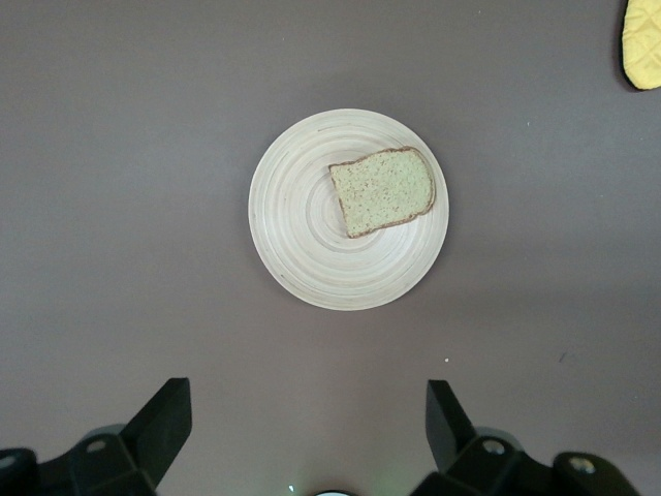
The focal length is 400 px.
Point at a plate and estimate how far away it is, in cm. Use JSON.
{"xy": [334, 271], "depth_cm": 63.7}
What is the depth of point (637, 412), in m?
0.659
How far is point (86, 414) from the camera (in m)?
0.716
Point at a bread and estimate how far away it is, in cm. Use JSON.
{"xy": [384, 188], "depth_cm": 59.4}
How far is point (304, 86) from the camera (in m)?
0.620
